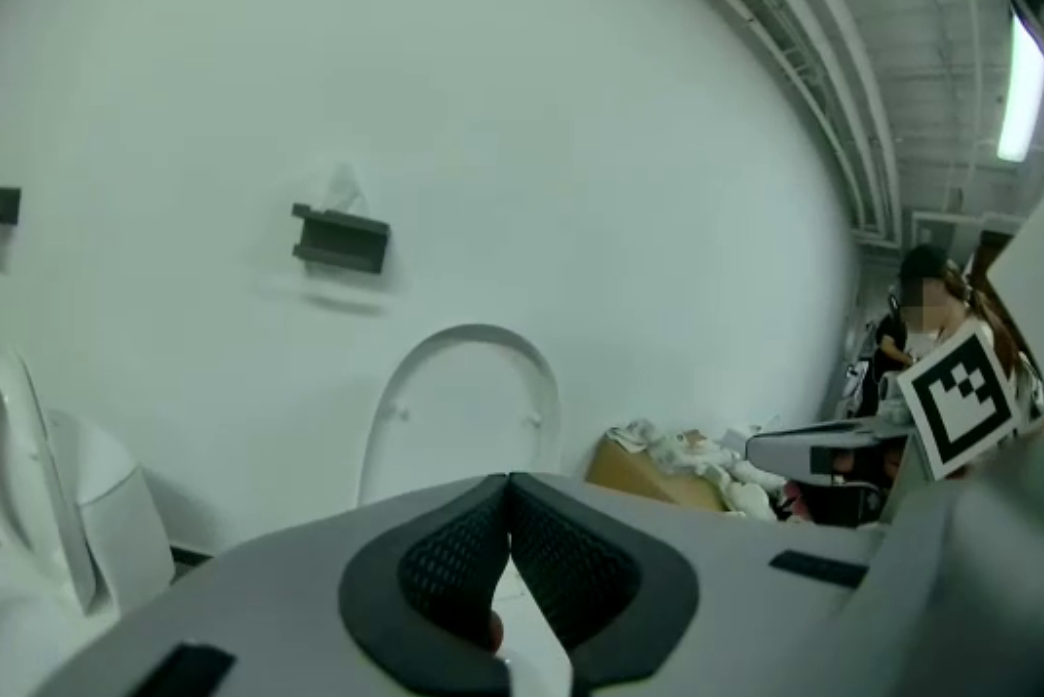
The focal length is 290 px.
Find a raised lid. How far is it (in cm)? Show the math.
Position in the image: (457, 409)
Edges: (373, 421), (557, 388)
Apparent size = √((557 - 373)² + (421 - 388)²) = 187 px
Real size ≈ 33.1 cm
Depth = focal length × real size / apparent size = 290 × 33.1 / 187 = 51.3 cm
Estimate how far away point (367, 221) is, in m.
0.451
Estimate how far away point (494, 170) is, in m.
0.576
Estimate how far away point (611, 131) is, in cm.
63.4
